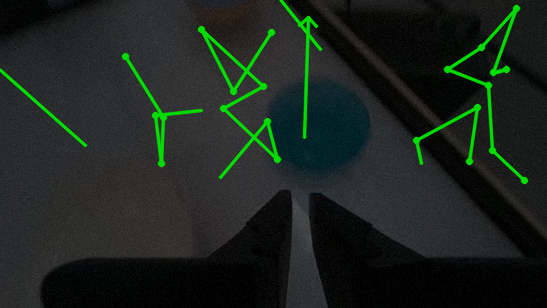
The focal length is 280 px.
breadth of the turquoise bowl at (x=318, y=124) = 121 millimetres
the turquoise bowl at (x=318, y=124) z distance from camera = 363 millimetres
